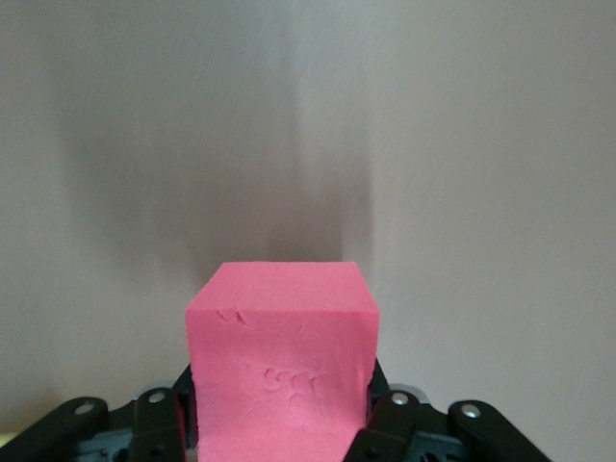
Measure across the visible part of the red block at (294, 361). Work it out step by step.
Real size ≈ 5.8 cm
Opposite edges: (191, 361), (373, 361)
Size in pixels = 373 − 191 = 182 px
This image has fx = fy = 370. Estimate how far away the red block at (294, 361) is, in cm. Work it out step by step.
Distance = focal length × real size / size in pixels = 370 × 5.8 / 182 = 11.8 cm
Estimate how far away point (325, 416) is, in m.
0.12
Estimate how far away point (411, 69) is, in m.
0.18
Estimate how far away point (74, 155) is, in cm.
17.5
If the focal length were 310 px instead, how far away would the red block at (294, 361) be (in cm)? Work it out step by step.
Distance = focal length × real size / size in pixels = 310 × 5.8 / 182 = 9.9 cm
